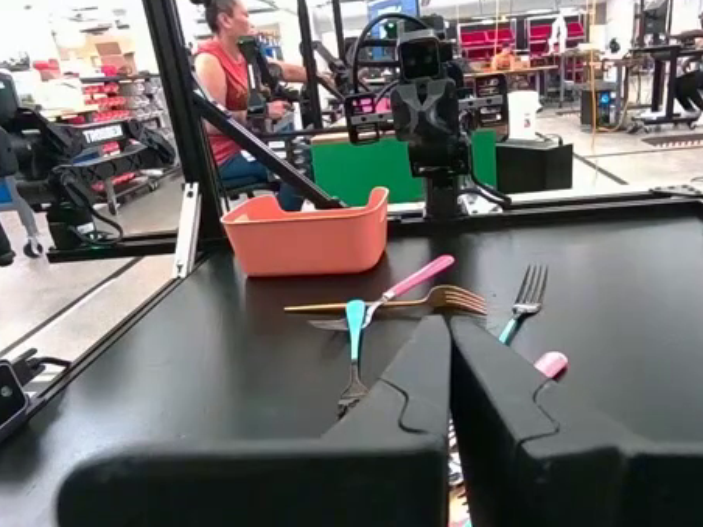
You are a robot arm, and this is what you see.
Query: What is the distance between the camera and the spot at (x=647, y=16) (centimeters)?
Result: 364.4cm
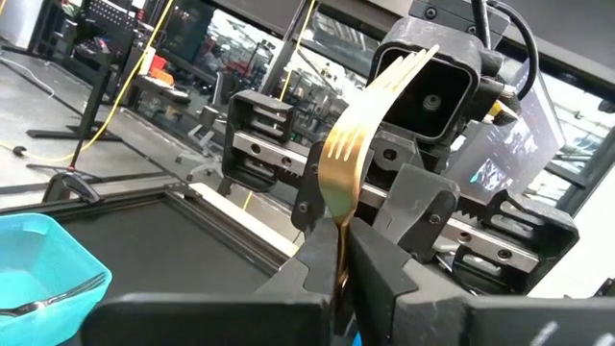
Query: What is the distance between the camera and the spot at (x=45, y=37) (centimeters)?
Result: 373.3cm
